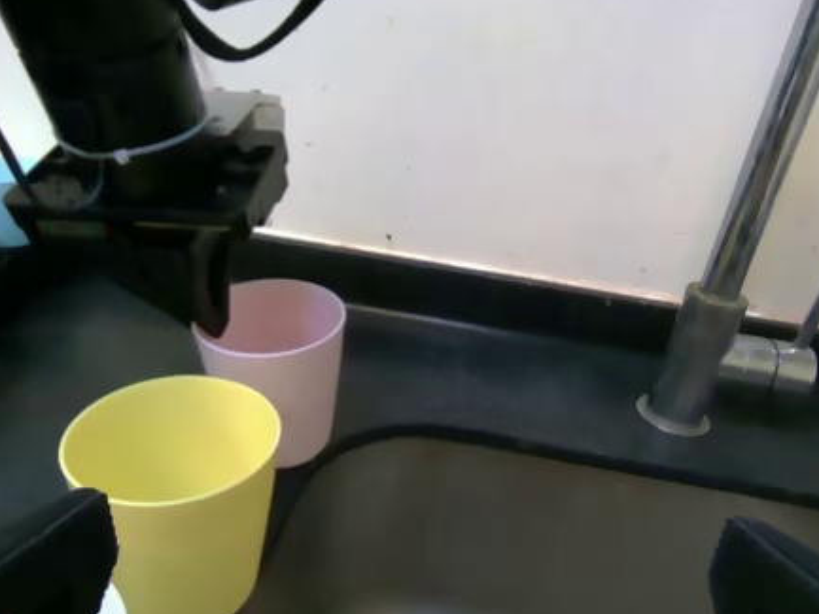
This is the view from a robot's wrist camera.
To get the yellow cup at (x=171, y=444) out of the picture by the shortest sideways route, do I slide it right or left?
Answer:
left
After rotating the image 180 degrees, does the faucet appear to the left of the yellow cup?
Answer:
yes
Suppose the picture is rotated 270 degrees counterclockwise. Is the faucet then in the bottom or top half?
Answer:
bottom
